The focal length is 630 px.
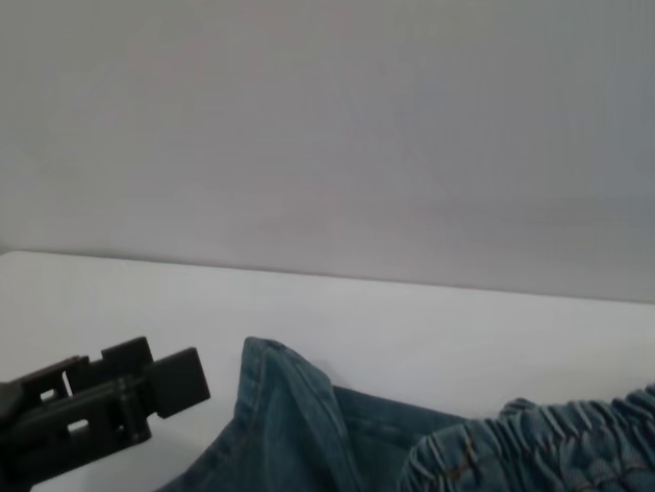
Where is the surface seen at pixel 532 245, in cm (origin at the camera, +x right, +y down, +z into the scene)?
(10.9, 0.0, 33.7)

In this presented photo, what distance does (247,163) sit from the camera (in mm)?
391

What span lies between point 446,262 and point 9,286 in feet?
1.429

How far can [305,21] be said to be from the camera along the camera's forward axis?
0.297m

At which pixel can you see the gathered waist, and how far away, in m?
[556, 449], 0.223 m

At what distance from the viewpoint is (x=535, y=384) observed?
0.320 meters

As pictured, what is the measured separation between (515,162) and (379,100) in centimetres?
7.2

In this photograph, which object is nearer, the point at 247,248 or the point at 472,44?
the point at 472,44

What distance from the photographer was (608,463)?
213mm

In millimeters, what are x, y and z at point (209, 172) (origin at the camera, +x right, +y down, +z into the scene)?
(-77, -48, 416)

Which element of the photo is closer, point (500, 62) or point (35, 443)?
point (35, 443)

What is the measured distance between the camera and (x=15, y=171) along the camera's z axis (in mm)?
532

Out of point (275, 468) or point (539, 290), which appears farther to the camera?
point (539, 290)

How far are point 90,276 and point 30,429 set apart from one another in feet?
1.199

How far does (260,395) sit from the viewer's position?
0.339m

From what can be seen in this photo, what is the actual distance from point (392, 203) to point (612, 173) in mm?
120

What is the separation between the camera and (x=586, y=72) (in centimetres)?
25.3

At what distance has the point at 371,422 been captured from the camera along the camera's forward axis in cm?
33.0
